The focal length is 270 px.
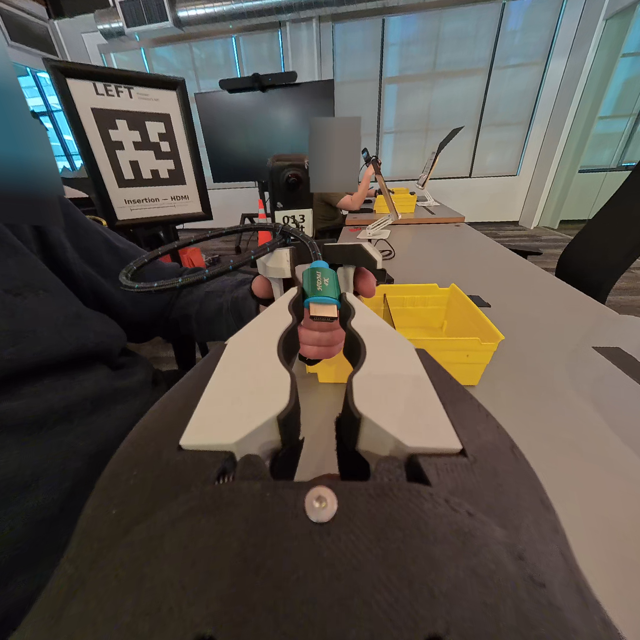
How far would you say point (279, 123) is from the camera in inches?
125.64

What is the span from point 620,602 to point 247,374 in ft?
1.242

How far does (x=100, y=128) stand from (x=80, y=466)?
0.688 metres

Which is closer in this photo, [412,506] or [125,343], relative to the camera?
[412,506]

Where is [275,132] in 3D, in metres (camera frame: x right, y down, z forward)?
(-0.532, -2.257, 3.232)

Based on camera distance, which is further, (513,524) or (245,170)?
(245,170)

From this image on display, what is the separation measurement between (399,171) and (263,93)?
2.358 metres

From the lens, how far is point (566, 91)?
3544 millimetres

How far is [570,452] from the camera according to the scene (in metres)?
0.342

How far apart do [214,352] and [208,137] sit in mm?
4190

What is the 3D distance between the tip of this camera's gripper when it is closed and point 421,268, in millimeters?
927

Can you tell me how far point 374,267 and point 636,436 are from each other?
0.465 metres

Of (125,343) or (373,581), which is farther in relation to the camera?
(125,343)

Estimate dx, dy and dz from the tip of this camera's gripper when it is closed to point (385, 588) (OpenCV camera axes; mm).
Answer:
(9, 55, -112)

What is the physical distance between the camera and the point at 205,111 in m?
3.209

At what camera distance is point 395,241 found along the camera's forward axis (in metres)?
1.354

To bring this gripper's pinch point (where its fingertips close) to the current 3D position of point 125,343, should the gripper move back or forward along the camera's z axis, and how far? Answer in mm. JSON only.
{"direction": "forward", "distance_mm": 180}

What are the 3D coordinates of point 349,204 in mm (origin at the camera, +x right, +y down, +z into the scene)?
(207, -799, 1864)

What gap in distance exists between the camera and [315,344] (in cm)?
25.7

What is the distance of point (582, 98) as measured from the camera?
349.7 cm

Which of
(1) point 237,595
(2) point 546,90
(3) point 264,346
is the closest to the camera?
(1) point 237,595

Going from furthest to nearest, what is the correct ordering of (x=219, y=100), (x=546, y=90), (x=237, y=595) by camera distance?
(x=546, y=90), (x=219, y=100), (x=237, y=595)

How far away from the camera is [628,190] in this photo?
39.52 inches

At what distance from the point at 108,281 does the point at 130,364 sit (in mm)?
112

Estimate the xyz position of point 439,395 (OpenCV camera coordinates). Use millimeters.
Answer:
(34, 21, 77)

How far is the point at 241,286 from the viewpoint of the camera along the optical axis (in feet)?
1.253

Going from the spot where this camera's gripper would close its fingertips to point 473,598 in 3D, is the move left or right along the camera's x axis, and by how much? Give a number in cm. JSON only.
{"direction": "right", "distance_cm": 2.2}
